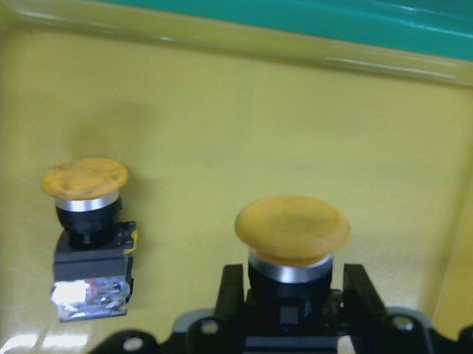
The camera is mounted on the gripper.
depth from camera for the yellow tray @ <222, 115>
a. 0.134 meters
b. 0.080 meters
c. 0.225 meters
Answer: c
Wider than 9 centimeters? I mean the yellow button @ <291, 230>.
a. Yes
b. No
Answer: b
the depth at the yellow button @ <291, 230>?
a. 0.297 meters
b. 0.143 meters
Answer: b
